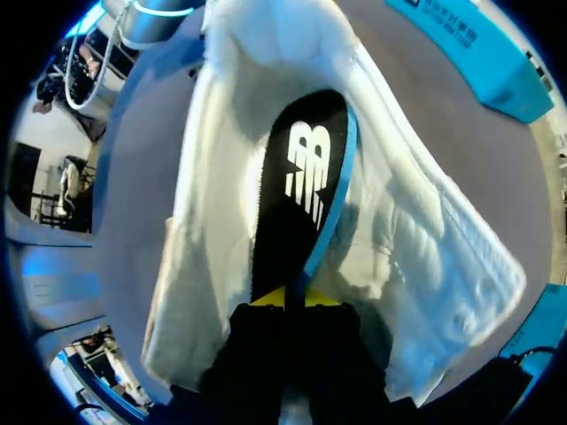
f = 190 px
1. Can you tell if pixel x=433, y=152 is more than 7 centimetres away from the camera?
Yes.
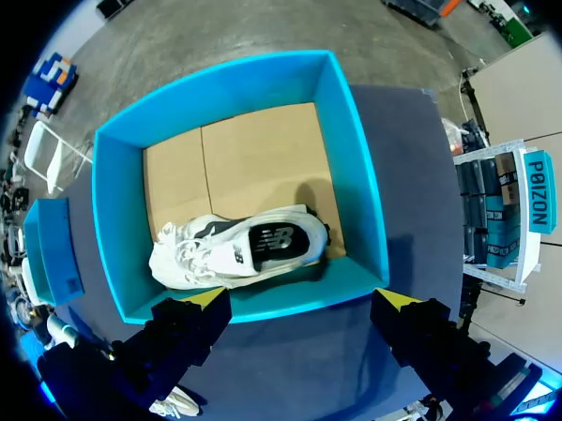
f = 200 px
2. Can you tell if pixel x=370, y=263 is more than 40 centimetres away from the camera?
No.
